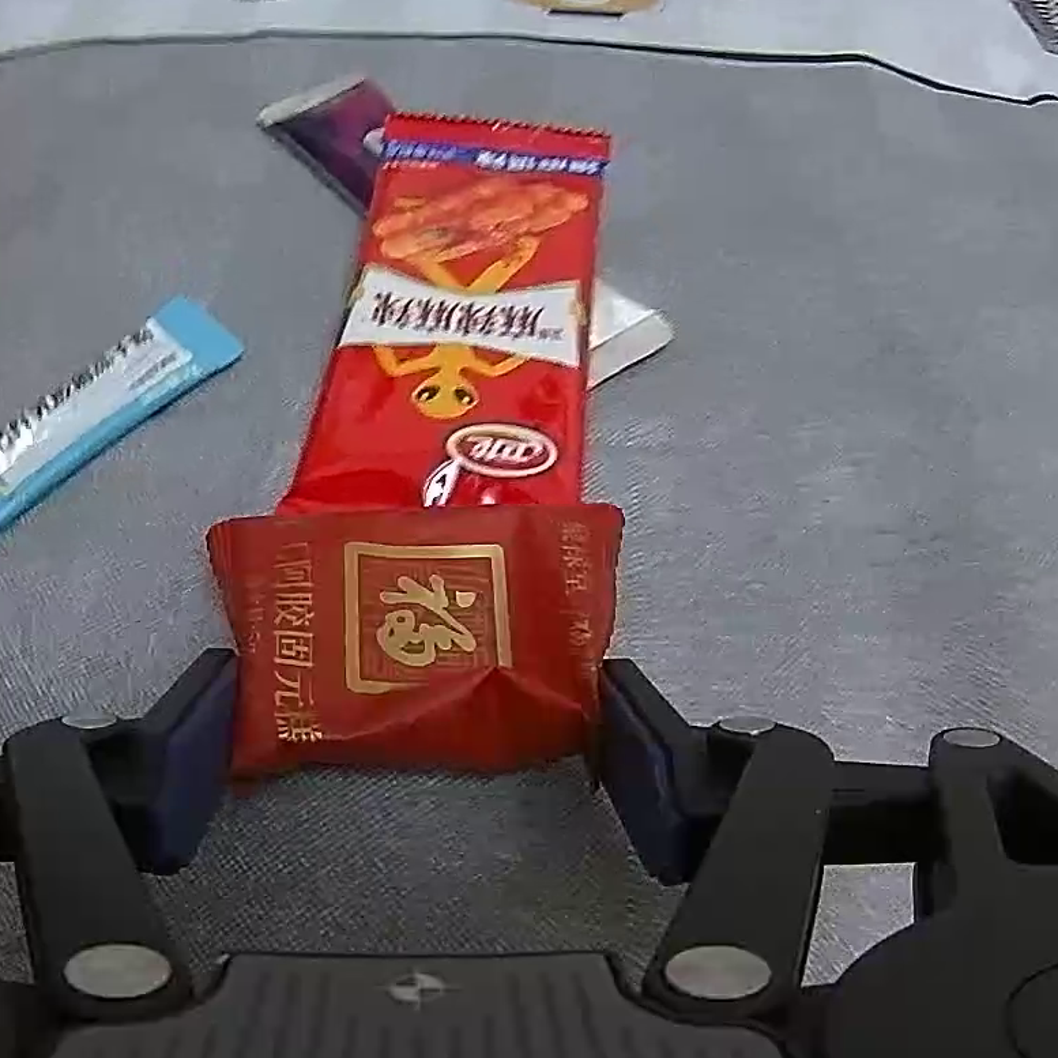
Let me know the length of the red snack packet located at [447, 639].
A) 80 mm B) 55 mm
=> B) 55 mm
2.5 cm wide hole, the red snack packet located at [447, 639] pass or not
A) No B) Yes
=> A) No
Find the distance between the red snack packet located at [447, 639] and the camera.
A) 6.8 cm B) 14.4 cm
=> B) 14.4 cm
